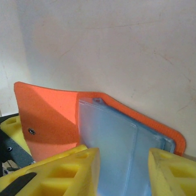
1. tool tip to the pockets at 114,134, distance please
[m] Round it. Reply in plain English.
Measured from the fingertips, the pockets at 114,134 is 0.03 meters away.
